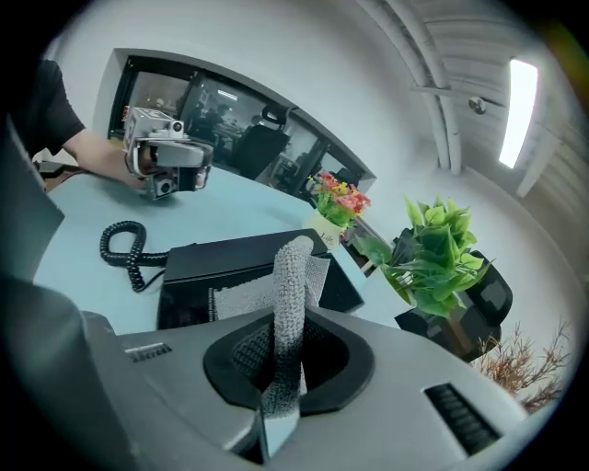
1. Please tell me whether the spot at pixel (367, 315) or the grey knitted cloth at pixel (292, 276) is farther from the camera.
The spot at pixel (367, 315).
2. Compute the depth of the black rectangular desk phone at pixel (231, 266) in camera coordinates.
14.4 cm.
3. How much distance lies between the grey knitted cloth at pixel (292, 276) and the black rectangular desk phone at pixel (231, 266), point to point?
9.2 cm.
4. Which one is less deep in the scene, the spot at pixel (251, 134) or the spot at pixel (281, 227)?
The spot at pixel (281, 227).
5. Need depth of the spot at pixel (195, 208) from the camera.
27.2 cm.
6. Would you say the spot at pixel (336, 176) sits under 90 cm away from the camera? (Y/N)
N.
7. Can you measure the spot at pixel (185, 266) to the spot at pixel (251, 134)?
121.6 cm.
